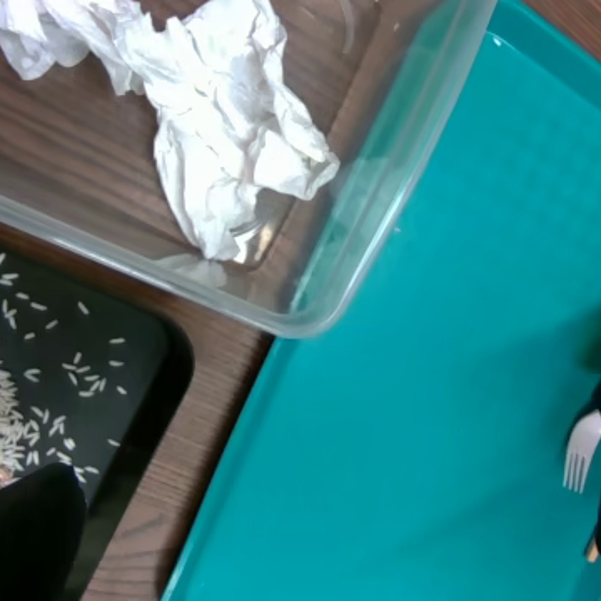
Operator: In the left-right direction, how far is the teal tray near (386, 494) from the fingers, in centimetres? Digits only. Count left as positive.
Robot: -2.7
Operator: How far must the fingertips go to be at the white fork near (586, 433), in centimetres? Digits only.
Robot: 32.0
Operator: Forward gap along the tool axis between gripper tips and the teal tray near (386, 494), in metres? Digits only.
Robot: 0.175
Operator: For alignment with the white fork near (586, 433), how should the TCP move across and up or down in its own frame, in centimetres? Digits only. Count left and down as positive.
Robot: [-16.5, 16.7]
